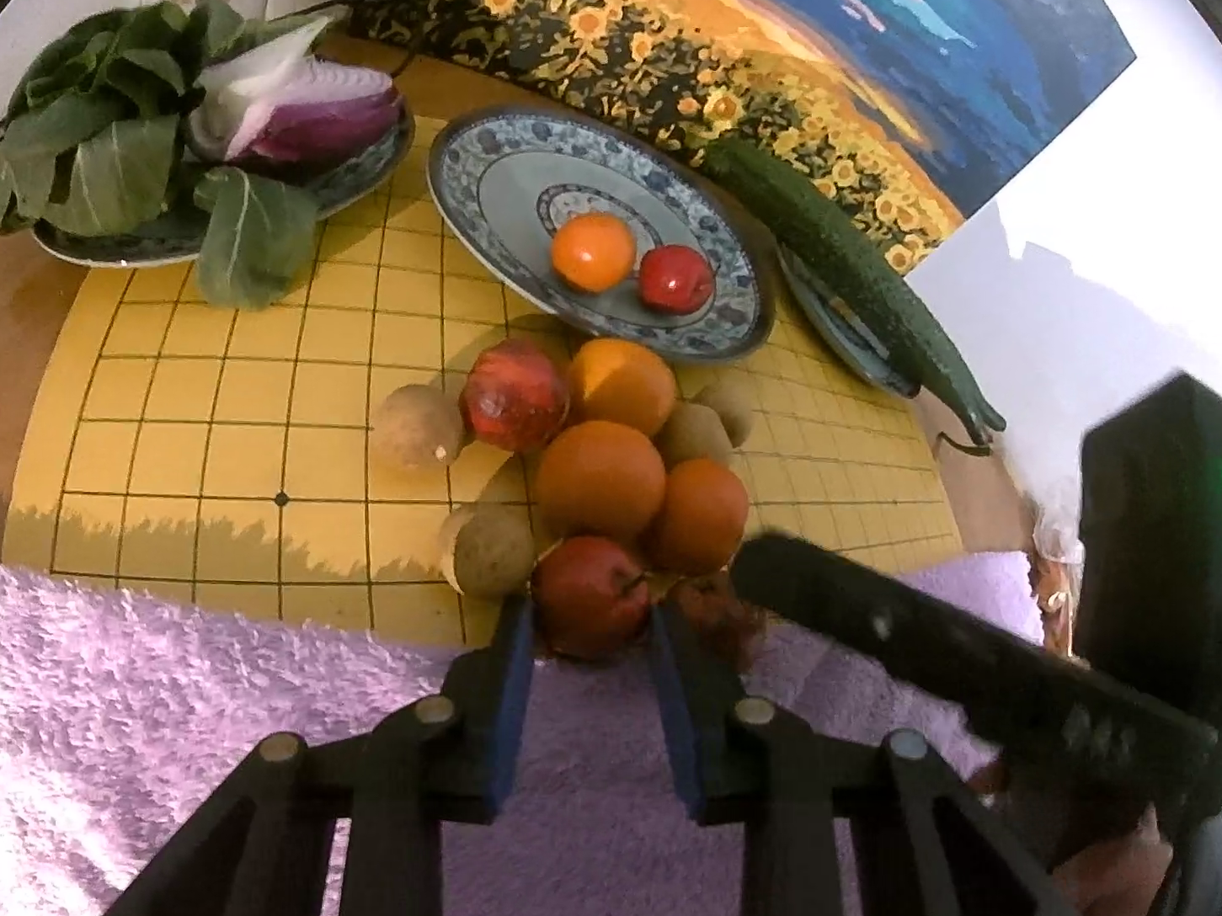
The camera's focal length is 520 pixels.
foreground pick, the purple cabbage at (314,116) vs the purple towel at (188,705):
the purple towel
true width of the red apple at (592,592):
2.7 centimetres
the cucumber at (845,259) camera distance:
26.5 centimetres
farther from lens, the blue patterned plate at (482,183) or the yellow grid mat at (230,411):
the blue patterned plate
